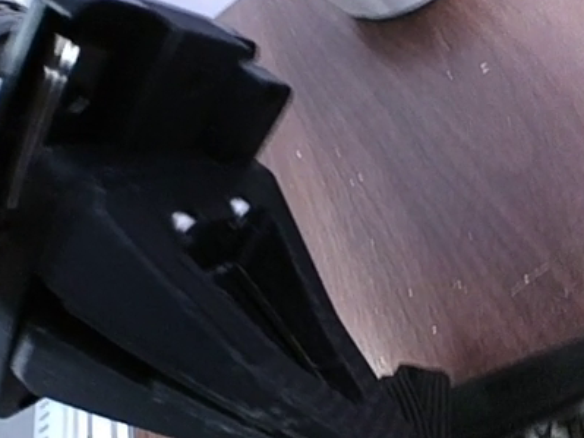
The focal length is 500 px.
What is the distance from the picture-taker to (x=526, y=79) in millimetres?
233

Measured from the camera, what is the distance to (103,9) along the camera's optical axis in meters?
0.076

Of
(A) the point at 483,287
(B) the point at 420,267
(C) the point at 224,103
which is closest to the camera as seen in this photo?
(C) the point at 224,103

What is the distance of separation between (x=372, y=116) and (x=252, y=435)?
0.771ft

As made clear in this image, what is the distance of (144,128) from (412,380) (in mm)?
87

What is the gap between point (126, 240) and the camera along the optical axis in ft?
0.249

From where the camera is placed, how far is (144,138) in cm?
9.6

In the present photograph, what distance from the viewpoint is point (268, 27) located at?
45.3 cm

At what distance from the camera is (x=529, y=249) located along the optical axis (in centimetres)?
18.8

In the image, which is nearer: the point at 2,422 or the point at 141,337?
the point at 141,337

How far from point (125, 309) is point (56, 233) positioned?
0.018 meters

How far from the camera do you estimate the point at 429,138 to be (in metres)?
0.254

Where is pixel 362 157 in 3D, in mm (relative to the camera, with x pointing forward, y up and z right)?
(279, 35, 40)

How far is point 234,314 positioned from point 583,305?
143 mm

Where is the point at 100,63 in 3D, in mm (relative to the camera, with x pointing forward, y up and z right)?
(83, 28, -35)

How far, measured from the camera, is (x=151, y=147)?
0.099m

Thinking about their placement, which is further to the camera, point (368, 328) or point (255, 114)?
point (368, 328)

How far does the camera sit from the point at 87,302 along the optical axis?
0.261ft

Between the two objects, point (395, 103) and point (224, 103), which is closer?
point (224, 103)

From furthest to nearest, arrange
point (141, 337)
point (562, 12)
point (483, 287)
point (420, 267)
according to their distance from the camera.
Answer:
1. point (562, 12)
2. point (420, 267)
3. point (483, 287)
4. point (141, 337)

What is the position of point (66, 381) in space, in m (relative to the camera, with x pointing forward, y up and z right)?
(0.088, -0.032, -0.045)

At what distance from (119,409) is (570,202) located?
184mm

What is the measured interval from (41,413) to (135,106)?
1.203 feet
